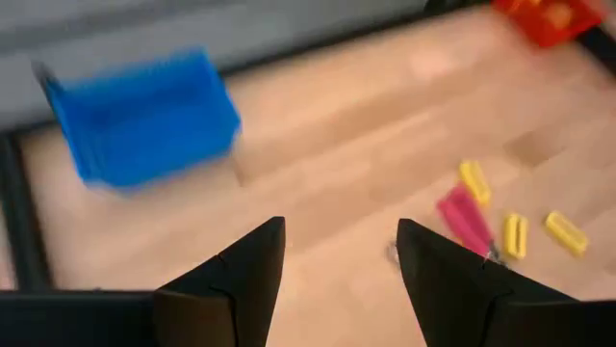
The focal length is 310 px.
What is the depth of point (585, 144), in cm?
46.7
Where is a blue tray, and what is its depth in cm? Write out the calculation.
Position in the image: (148, 117)
Endpoints: (134, 65), (154, 177)
Size in pixels = sqrt((154 - 134)^2 + (177 - 65)^2) = 114 px
Real size ≈ 12.4 cm
Distance = focal length * real size / size in pixels = 310 * 12.4 / 114 = 33.7 cm
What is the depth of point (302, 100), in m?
0.414
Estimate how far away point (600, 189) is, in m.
0.435
